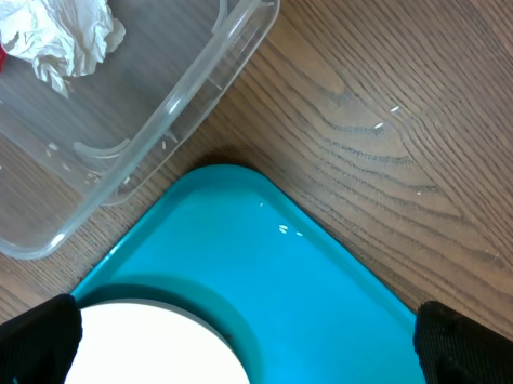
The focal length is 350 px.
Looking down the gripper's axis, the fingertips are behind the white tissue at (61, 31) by 0.134 m.
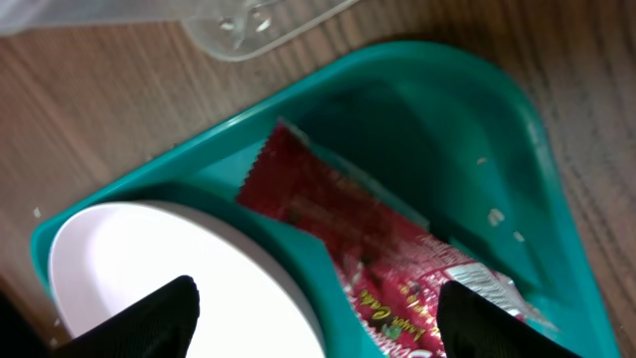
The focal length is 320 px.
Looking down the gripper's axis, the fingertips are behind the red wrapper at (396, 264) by 0.034 m.
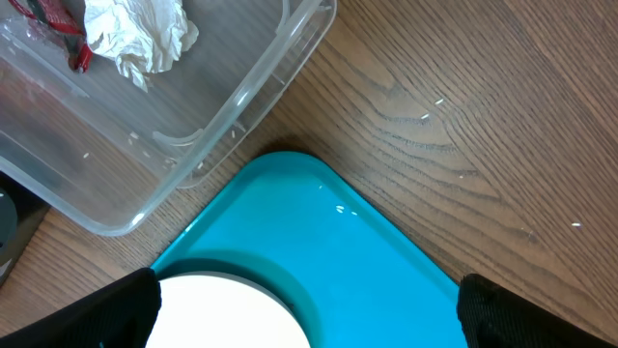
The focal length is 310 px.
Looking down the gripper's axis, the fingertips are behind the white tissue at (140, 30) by 0.134 m.
